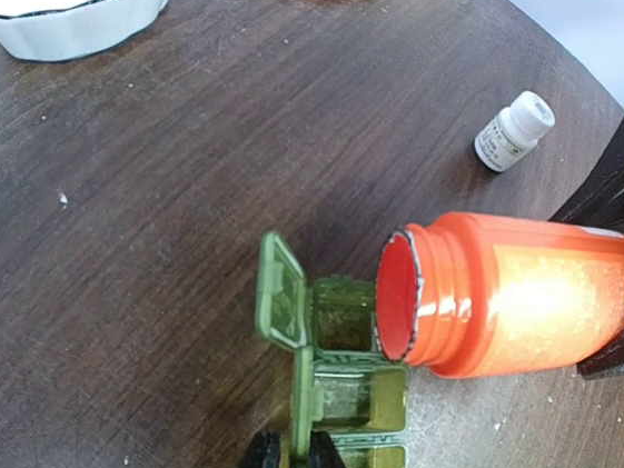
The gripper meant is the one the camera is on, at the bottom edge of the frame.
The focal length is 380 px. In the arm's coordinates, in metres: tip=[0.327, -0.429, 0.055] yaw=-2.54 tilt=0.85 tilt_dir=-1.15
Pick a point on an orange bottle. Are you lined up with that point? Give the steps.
Orange bottle: at (483, 295)
Spot straight below the gripper: (293, 448)
Gap right in the picture ≈ 0.043 m
Gap up in the picture ≈ 0.036 m
Picture right, in the arm's axes = (cos(yaw), sin(yaw)) = (cos(-2.54), sin(-2.54)) = (-0.824, -0.566)
Picture up, in the arm's axes = (-sin(yaw), cos(yaw)) = (0.566, -0.824)
Move = gap right * picture right + gap up * picture up = 0.043 * (-0.824, -0.566) + 0.036 * (0.566, -0.824) = (-0.015, -0.054) m
Target = tip + move = (0.327, -0.429) + (-0.015, -0.054) = (0.312, -0.483) m
Length of the move = sqrt((-0.015)^2 + (-0.054)^2) = 0.056 m
Lined up (within 0.02 m)? 0.056 >= 0.02, so no
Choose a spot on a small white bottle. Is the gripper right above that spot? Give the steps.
Small white bottle: at (515, 131)
Spot straight below the gripper: (293, 448)
Gap right in the picture ≈ 0.131 m
Gap up in the picture ≈ 0.147 m
Picture right, in the arm's axes = (cos(yaw), sin(yaw)) = (cos(-2.54), sin(-2.54)) = (-0.824, -0.566)
Picture up, in the arm's axes = (-sin(yaw), cos(yaw)) = (0.566, -0.824)
Move = gap right * picture right + gap up * picture up = 0.131 * (-0.824, -0.566) + 0.147 * (0.566, -0.824) = (-0.025, -0.195) m
Target = tip + move = (0.327, -0.429) + (-0.025, -0.195) = (0.302, -0.624) m
Length of the move = sqrt((-0.025)^2 + (-0.195)^2) = 0.197 m
Lined up (within 0.02 m)? 0.197 >= 0.02, so no
